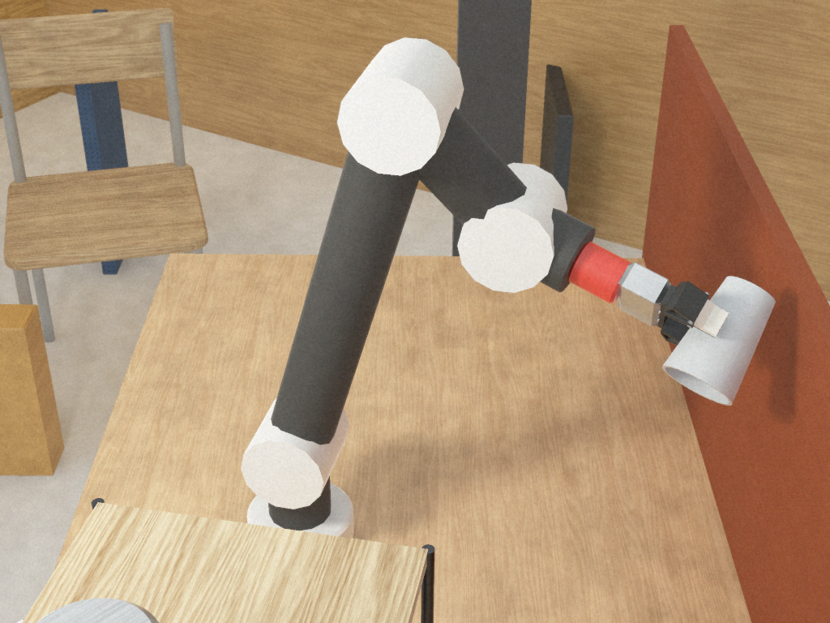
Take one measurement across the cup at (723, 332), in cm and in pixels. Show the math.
Real span ~ 11.8 cm
Edge pixels: (694, 391), (748, 282)
Span in pixels = sqrt((748 - 694)**2 + (391 - 282)**2) = 122 px
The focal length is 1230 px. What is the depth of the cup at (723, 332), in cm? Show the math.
Distance = focal length * real span / span in pixels = 1230 * 11.8 / 122 = 119.0 cm
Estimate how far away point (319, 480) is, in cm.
127.5
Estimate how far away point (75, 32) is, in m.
2.802
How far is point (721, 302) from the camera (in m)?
1.115
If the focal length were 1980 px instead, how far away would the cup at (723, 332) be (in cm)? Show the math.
Distance = focal length * real span / span in pixels = 1980 * 11.8 / 122 = 191.5 cm
